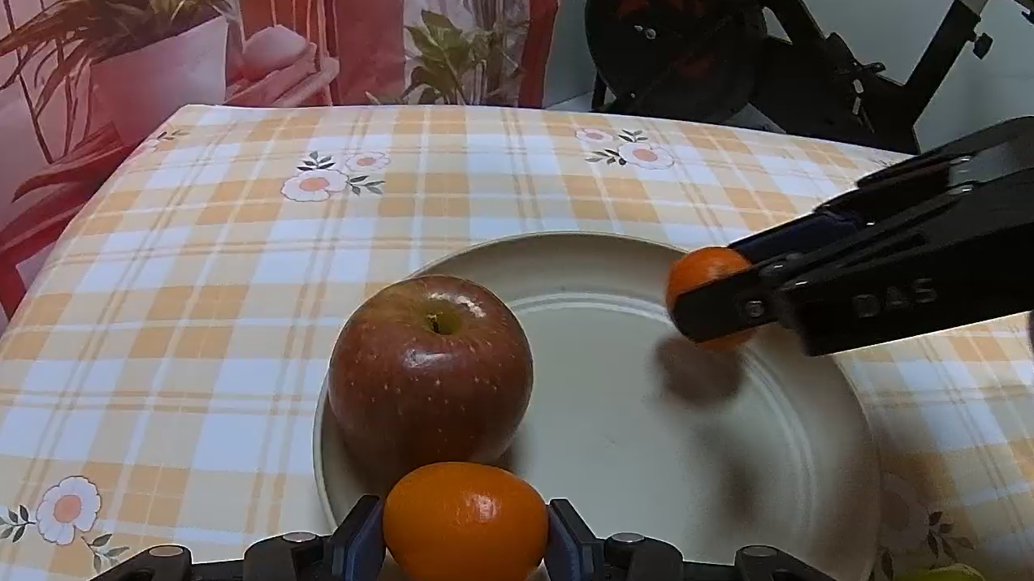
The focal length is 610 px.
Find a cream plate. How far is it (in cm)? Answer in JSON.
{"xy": [678, 442], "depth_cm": 21.3}
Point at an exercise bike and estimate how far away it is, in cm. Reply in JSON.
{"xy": [678, 40], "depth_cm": 117.0}
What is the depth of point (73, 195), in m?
0.421
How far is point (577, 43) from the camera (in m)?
1.431
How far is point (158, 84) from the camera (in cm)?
43.6
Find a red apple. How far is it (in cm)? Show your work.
Location: (430, 369)
Edge pixels: (328, 397), (530, 351)
Size in the image = sqrt((530 - 328)^2 + (397 - 351)^2) = 207 px
Real size ≈ 6.1 cm
Depth = focal length * real size / size in the image = 610 * 6.1 / 207 = 18.0 cm
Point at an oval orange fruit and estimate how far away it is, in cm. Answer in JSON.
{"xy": [462, 527], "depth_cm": 13.7}
